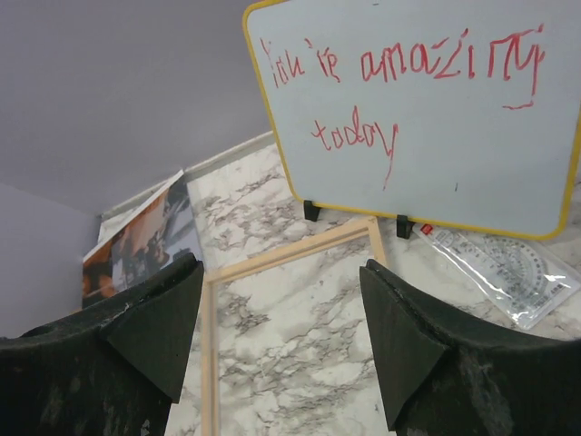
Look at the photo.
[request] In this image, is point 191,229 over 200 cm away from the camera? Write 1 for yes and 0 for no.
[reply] 0
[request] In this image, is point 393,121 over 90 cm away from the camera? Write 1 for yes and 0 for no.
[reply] 0
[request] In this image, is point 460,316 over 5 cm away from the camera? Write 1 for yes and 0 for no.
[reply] 1
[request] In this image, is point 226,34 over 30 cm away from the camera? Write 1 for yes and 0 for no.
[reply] 1
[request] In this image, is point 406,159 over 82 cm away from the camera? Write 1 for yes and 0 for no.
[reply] 0
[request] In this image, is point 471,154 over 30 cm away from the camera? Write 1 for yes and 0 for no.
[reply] 1
